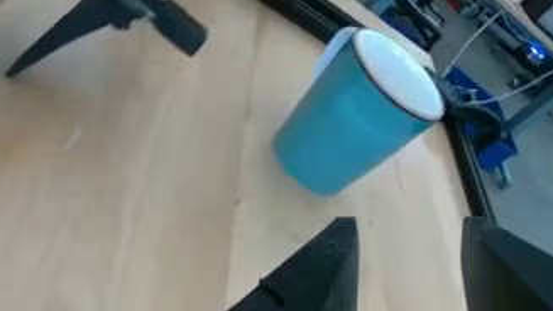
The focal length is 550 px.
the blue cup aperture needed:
3.2 inches.
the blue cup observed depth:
15.4 inches.
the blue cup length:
5.4 inches.
